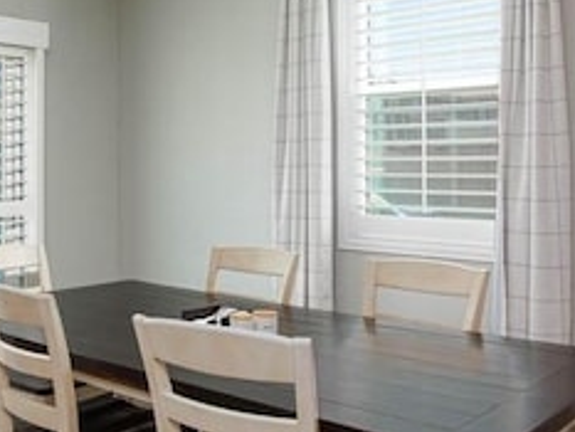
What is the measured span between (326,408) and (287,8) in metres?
2.44

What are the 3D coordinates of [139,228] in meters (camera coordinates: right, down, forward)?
(-0.95, 0.07, 4.57)

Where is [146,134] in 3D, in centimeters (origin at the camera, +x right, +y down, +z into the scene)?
(-89, -51, 450)

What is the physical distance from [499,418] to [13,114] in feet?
10.9

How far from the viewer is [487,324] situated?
3.08 metres

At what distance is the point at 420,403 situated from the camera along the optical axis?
65.2 inches

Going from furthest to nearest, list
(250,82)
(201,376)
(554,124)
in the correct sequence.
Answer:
(250,82) → (554,124) → (201,376)

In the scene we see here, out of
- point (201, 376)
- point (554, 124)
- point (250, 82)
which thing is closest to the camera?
point (201, 376)

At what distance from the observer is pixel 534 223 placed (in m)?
2.83

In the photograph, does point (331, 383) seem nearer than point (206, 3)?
Yes

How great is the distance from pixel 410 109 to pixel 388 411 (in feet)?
6.54

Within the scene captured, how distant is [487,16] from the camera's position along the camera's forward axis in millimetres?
3104

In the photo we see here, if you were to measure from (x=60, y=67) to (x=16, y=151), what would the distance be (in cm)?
60

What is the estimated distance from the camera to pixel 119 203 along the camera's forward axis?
468cm

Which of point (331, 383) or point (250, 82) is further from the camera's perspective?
point (250, 82)

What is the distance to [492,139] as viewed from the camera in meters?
3.11

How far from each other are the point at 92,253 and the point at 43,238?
0.41 m

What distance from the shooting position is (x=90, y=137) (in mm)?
4475

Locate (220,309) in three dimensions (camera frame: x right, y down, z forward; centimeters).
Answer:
(-24, 32, 254)

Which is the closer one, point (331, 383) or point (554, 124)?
point (331, 383)

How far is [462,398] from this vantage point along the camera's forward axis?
1.70 metres

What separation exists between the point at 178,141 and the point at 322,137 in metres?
1.17

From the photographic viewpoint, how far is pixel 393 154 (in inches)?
135
